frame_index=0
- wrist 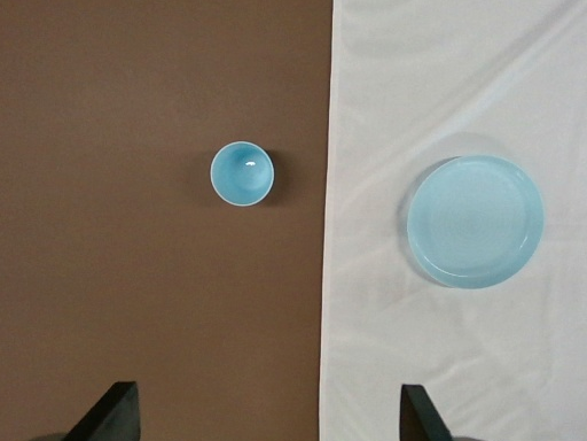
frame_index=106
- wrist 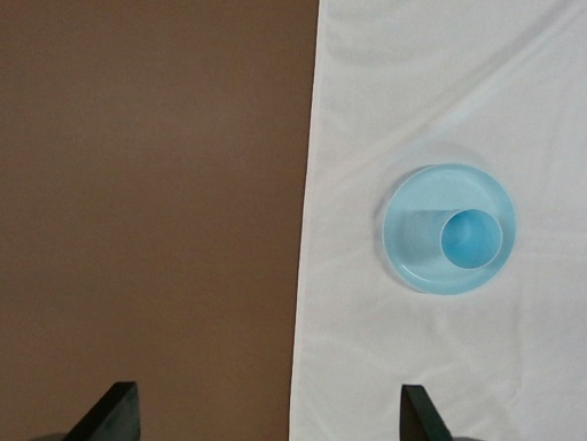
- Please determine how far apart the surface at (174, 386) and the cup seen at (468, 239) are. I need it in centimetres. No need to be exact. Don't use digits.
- forty-nine centimetres
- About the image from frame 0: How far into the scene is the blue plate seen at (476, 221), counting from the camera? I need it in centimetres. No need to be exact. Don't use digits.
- sixty-one centimetres
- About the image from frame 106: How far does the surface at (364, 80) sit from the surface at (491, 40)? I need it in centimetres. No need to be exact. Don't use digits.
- eighteen centimetres
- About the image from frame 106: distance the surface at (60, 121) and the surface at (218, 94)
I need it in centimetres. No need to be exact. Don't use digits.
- twenty-three centimetres
